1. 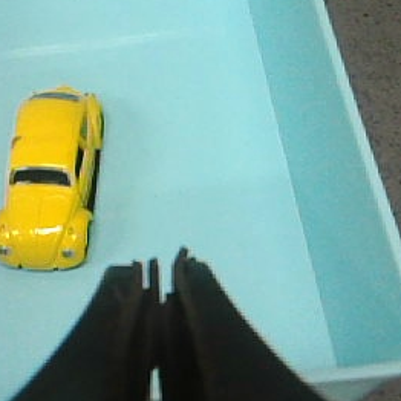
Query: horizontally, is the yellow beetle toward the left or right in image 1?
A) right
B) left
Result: B
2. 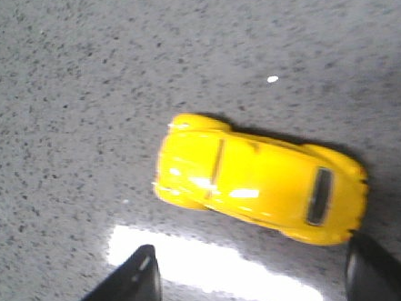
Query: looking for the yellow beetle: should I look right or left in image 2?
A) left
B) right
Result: B
